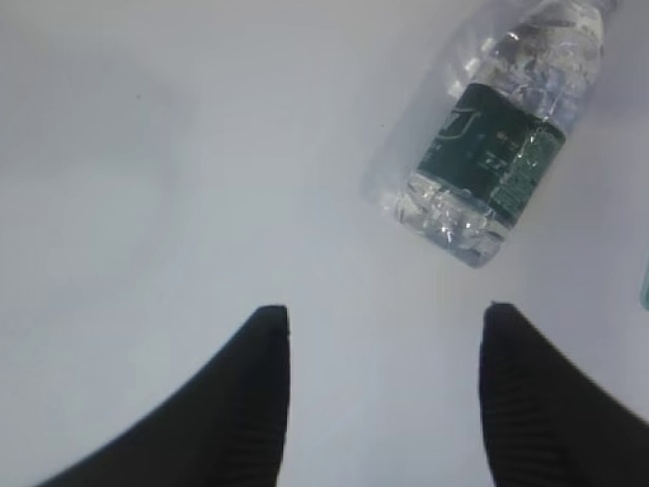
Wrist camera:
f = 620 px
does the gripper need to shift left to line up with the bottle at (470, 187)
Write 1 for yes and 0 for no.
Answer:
0
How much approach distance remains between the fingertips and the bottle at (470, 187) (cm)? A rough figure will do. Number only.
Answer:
19
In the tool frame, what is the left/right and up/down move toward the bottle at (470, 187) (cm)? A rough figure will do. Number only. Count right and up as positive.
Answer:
4, -4
